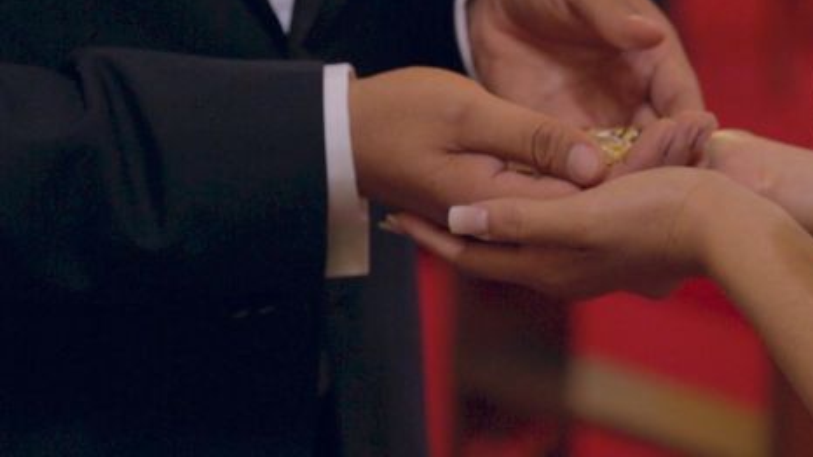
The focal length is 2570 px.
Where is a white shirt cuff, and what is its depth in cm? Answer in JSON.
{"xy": [342, 182], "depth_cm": 118.2}
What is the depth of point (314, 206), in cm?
117.4
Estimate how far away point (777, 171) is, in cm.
132.5
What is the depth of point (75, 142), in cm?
113.1
